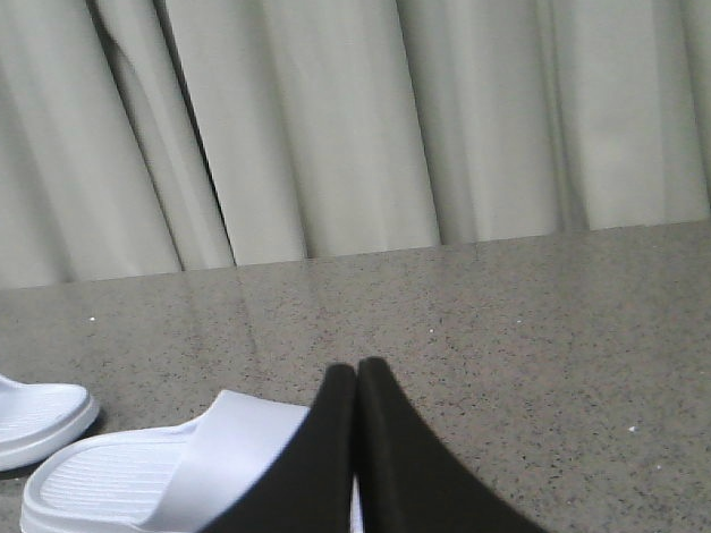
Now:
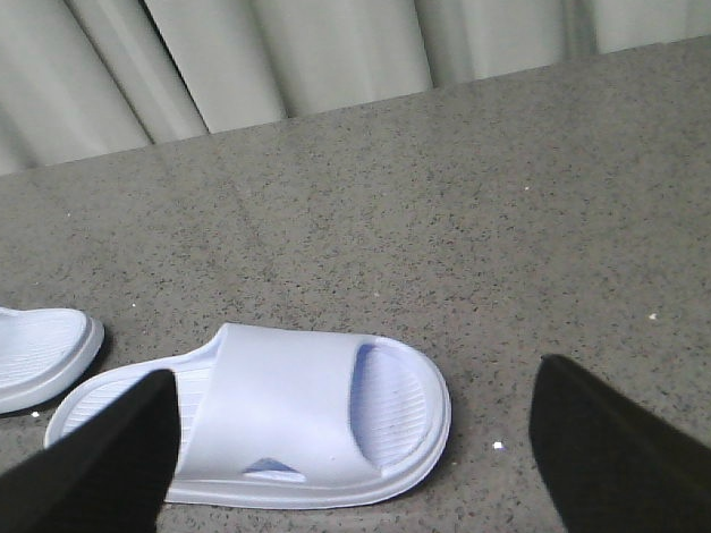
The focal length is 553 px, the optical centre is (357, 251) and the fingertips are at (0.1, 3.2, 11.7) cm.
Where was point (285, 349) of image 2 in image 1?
[275, 419]
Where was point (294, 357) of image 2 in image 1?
[282, 422]
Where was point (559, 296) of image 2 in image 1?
[543, 407]
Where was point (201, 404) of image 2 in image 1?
[179, 462]
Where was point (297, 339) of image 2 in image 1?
[288, 411]
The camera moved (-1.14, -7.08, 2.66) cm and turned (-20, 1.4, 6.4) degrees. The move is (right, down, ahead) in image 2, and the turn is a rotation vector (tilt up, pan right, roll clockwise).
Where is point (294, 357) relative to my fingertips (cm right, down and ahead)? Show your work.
Same point in image 1: (282, 422)
Lens distortion: small
Without the rotation = (282, 422) rotated by (20, -1.4, -6.4) degrees = (280, 232)
Disparity in y = 232 - 357 = -125 px
Pixels from centre = 232 - 251 = -19 px
Depth = (focal length * move down - pixels from centre * move ahead) / disparity = (553 * (-7.08) - (-19) * 2.66) / (-125) = (-3915.24 - (-50.54)) / (-125) = -3864.7 / (-125) = 30.9 cm
Right of the camera = (x - centre x) * depth / focal length = (294 - 357) * 30.9 / 553 = -3.5 cm
Down from the camera = (y - centre y) * depth / focal length = (357 - 251) * 30.9 / 553 = 5.9 cm
Offset = (right, down, depth) - fingertips = (-3.5, 5.9, 30.9) - (0.1, 3.2, 11.7) = (-3.6, 2.7, 19.2) cm
Between the fingers? no
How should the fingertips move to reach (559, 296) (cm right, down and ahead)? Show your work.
Same point in image 1: (543, 407)
Lens distortion: small
Without the rotation = (543, 407) rotated by (20, -1.4, -6.4) degrees = (528, 190)
Disparity in y = 190 - 296 = -106 px
Pixels from centre = 190 - 251 = -61 px
Depth = (focal length * move down - pixels from centre * move ahead) / disparity = (553 * (-7.08) - (-61) * 2.66) / (-106) = (-3915.24 - (-162.26)) / (-106) = -3752.98 / (-106) = 35.4 cm
Right of the camera: about 12.8 cm
Down from the camera: about 2.9 cm
Offset = (right, down, depth) - fingertips = (12.8, 2.9, 35.4) - (0.1, 3.2, 11.7) = (12.7, -0.3, 23.7) cm
Between the fingers? no
